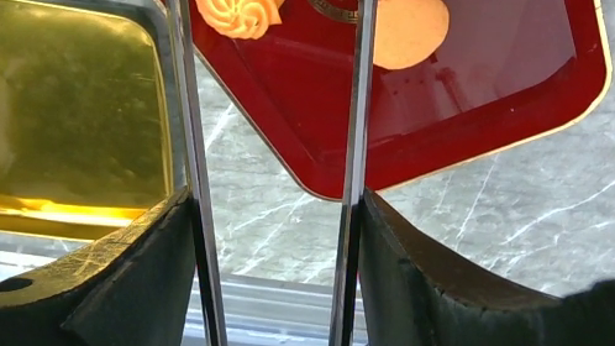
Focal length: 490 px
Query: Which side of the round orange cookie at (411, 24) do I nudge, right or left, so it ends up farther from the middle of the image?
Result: left
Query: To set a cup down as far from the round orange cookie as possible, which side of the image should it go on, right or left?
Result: left
